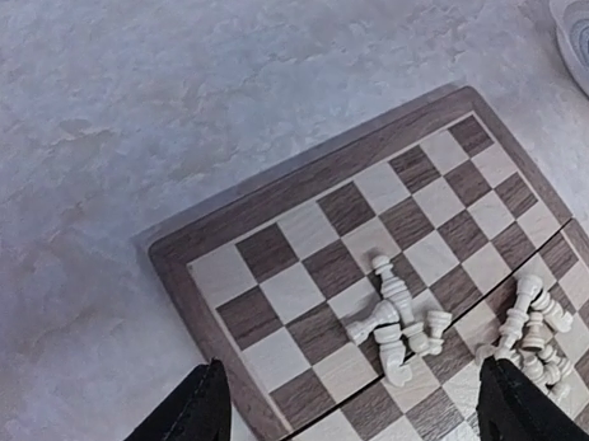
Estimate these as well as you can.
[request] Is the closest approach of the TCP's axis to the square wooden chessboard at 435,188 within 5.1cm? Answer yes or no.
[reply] no
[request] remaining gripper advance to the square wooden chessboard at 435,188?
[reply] approx. 218mm
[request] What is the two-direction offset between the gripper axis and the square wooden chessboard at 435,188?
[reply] right 64mm, down 70mm
